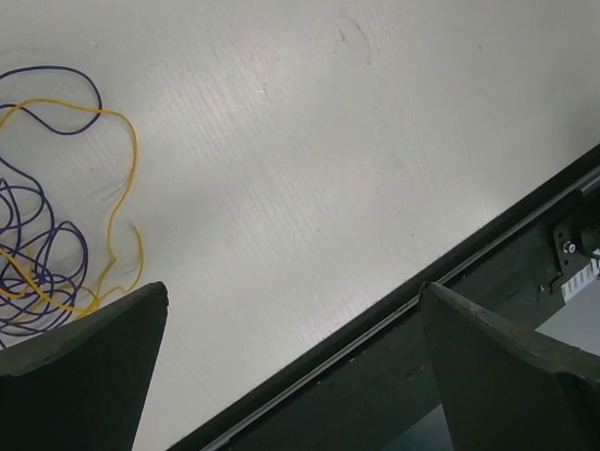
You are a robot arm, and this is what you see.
### Estimate how far from the lens point <329, 26> is. No need to be exact.
34 cm

### how far away is point <15, 261> from the camera in this shot
No need to be exact.
29 cm

### Which object, point <531, 373> or point <421, 4>, has more distance to the camera?
point <421, 4>

### What's the distance to point <228, 450> from the camera position? No need to be exact.
39 cm

### Point <306, 284> — depth? No need to be exact.
39 cm

